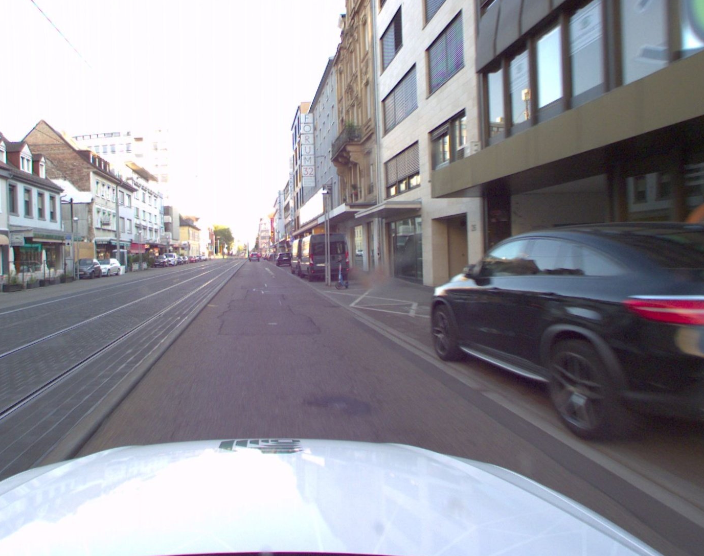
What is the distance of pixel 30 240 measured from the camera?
3197cm

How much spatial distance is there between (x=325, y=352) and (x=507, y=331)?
2.98m

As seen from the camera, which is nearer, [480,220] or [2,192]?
[480,220]

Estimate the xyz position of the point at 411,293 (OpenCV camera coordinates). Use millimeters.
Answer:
(1807, 469, 17620)

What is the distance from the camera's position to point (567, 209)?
15.9 meters

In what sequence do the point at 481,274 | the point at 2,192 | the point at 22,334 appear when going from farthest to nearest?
the point at 2,192 > the point at 22,334 > the point at 481,274

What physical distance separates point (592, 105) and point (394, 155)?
16.0m

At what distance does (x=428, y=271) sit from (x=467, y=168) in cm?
785

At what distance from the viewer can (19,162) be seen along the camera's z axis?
32167 millimetres

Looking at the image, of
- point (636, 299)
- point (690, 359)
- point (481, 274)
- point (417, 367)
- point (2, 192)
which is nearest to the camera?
point (690, 359)

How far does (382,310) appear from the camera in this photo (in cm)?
1329

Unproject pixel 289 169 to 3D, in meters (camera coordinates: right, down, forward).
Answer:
(-10.36, -17.07, 77.33)

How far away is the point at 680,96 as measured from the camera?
697 cm

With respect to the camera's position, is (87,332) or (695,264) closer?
(695,264)

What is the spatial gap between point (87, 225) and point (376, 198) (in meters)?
33.2

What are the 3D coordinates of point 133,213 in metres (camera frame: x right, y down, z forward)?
(-29.68, -8.58, 62.14)

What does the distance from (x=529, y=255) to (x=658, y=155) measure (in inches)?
233

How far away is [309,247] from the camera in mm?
25477

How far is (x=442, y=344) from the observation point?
740 cm

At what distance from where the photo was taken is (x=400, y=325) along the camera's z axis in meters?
10.6

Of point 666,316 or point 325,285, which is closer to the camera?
point 666,316

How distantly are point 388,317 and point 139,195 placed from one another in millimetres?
65384

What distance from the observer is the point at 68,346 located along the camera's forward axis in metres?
7.30
